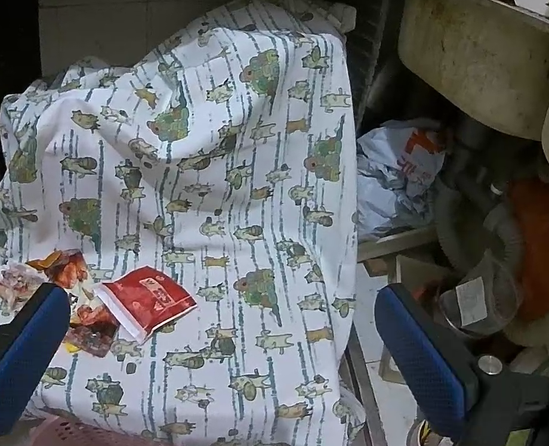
Prompt: I'm trying to tell which is farther from the camera, the point at (107, 423) or the point at (305, 347).
Response: the point at (305, 347)

Prompt: Who's farther from the camera here, the point at (81, 399) or the point at (477, 206)?
Response: the point at (477, 206)

Prompt: What distance separates the point at (305, 347) from the point at (268, 427)? A rough figure will do. Spell it out.
Response: five inches

Prompt: What depth does the camera see the point at (422, 319) at? A rough figure will do. Spell it out.
Response: four inches

